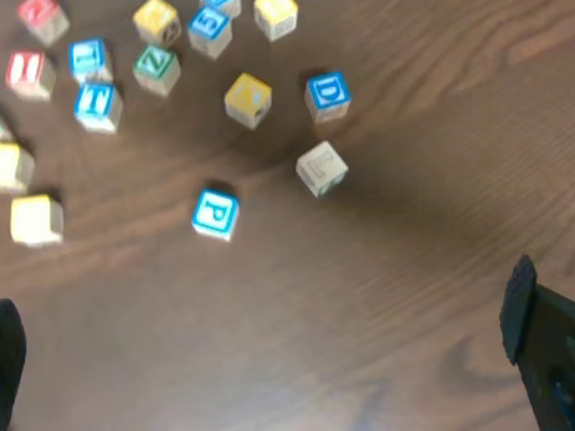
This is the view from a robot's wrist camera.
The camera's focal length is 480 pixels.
Input: If the items were listed from top to bottom as they appear in the image, would the blue-faced cube at <100, 100> come after the block at <41, 12>?
Output: yes
Input: When handing tools across in bottom-to-top image order, which of the block at <41, 12> or the blue-faced cube at <100, 100> passes over first?
Output: the blue-faced cube
